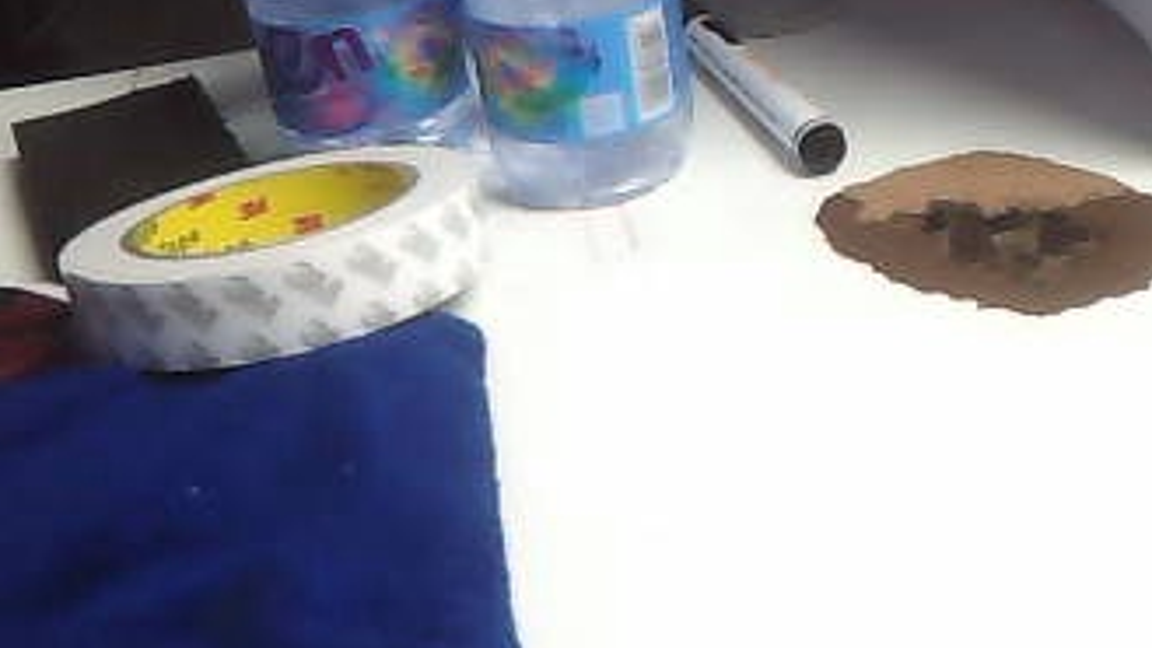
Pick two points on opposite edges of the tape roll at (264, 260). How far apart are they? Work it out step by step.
True size ≈ 10.9 cm
Edges: (77, 309), (478, 209)
Size in pixels = √((478 - 77)² + (309 - 209)²) = 413 px
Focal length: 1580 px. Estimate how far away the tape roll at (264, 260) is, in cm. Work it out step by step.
Depth = focal length · true size / size in pixels = 1580 · 10.9 / 413 = 41.7 cm
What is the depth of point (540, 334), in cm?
44.0
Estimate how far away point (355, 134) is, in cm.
51.4
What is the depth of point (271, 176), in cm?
48.1
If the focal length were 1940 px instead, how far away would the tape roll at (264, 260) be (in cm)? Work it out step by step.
Depth = focal length · true size / size in pixels = 1940 · 10.9 / 413 = 51.2 cm
